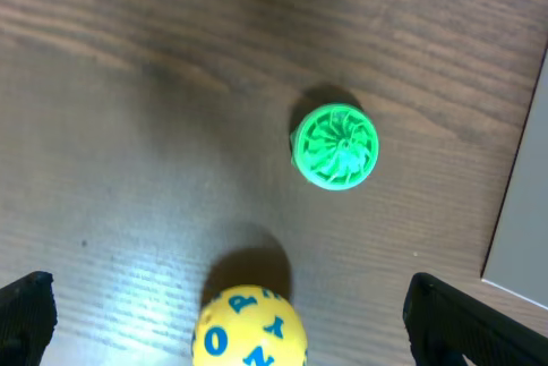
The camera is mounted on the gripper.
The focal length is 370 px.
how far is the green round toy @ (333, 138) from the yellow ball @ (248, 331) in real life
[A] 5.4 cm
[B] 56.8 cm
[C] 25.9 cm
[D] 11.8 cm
[D]
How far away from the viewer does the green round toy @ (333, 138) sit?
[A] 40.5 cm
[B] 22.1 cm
[B]
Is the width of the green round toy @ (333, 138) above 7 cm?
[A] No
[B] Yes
[A]
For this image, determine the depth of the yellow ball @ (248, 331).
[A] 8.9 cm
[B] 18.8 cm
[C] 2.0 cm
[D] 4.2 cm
[B]
